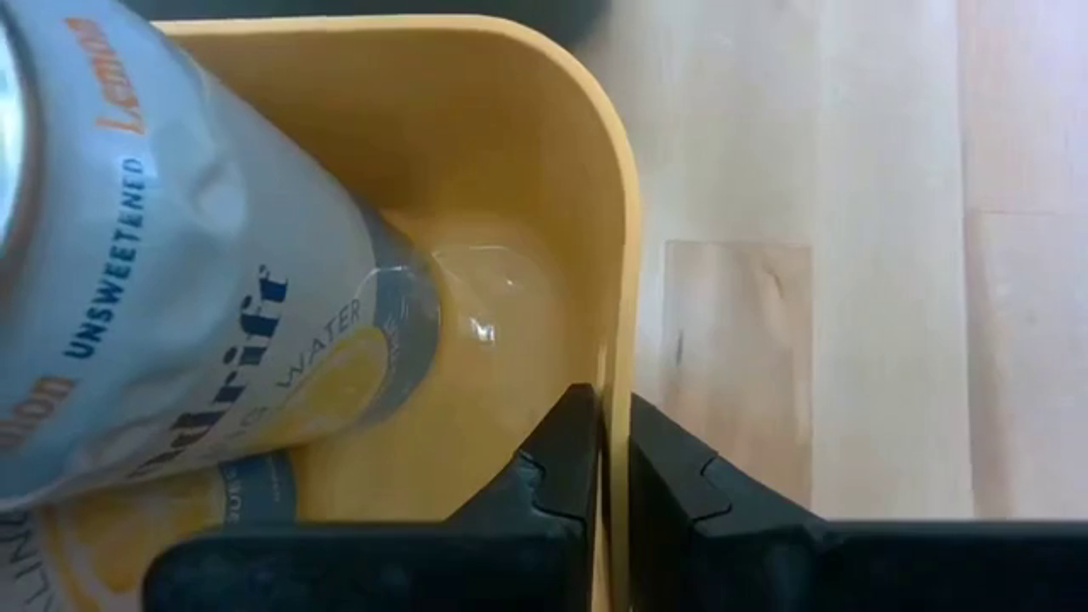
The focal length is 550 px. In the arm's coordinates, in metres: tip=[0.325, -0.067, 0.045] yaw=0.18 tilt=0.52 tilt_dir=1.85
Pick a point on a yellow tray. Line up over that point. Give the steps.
Yellow tray: at (444, 109)
Where the gripper would land: (594, 406)
Gap right in the picture ≈ -0.031 m
Gap up in the picture ≈ 0.062 m
Picture right, in the arm's axes = (cos(yaw), sin(yaw)) = (cos(0.18), sin(0.18)) = (0.984, 0.179)
Picture up, in the arm's axes = (-sin(yaw), cos(yaw)) = (-0.179, 0.984)
Move = gap right × picture right + gap up × picture up = -0.031 × (0.984, 0.179) + 0.062 × (-0.179, 0.984) = (-0.042, 0.055) m
New position = tip + move = (0.325, -0.067) + (-0.042, 0.055) = (0.283, -0.012) m
Distance to move = √((-0.042)² + 0.055²) = 0.069 m
Already lined up (within 0.02 m)? 0.069 ≥ 0.02, so no
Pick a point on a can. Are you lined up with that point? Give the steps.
Can: at (221, 317)
Where the gripper would land: (594, 406)
Gap right in the picture ≈ -0.052 m
Gap up in the picture ≈ 0.012 m
Picture right, in the arm's axes = (cos(yaw), sin(yaw)) = (cos(0.18), sin(0.18)) = (0.984, 0.179)
Picture up, in the arm's axes = (-sin(yaw), cos(yaw)) = (-0.179, 0.984)
Move = gap right × picture right + gap up × picture up = -0.052 × (0.984, 0.179) + 0.012 × (-0.179, 0.984) = (-0.053, 0.003) m
New position = tip + move = (0.325, -0.067) + (-0.053, 0.003) = (0.272, -0.064) m
Distance to move = √((-0.053)² + 0.003²) = 0.053 m
Lined up (within 0.02 m)? 0.053 ≥ 0.02, so no
